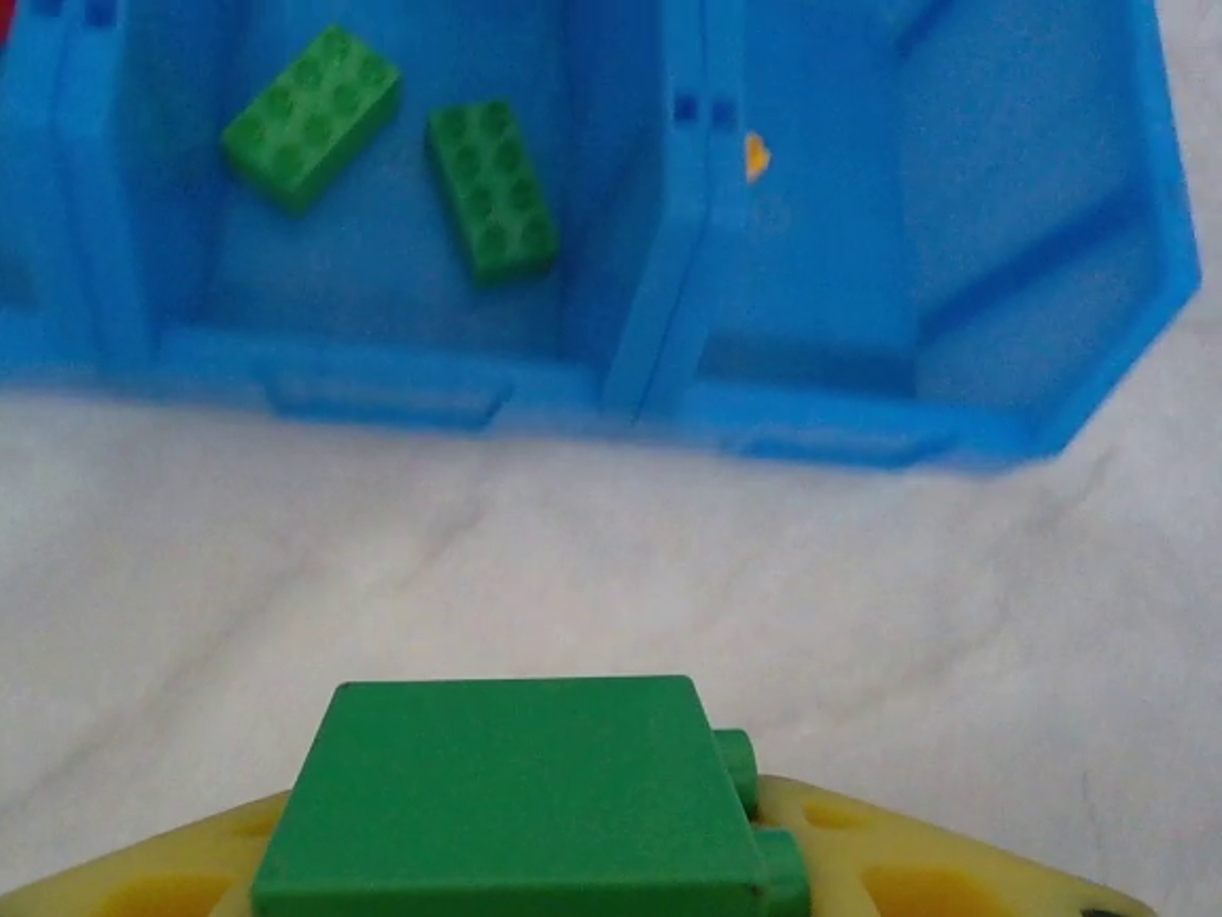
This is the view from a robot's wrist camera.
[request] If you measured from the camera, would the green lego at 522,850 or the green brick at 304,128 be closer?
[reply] The green lego.
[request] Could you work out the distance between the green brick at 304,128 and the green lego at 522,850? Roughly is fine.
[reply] Approx. 282 millimetres.
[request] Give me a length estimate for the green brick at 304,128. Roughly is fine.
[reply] Approx. 65 millimetres.
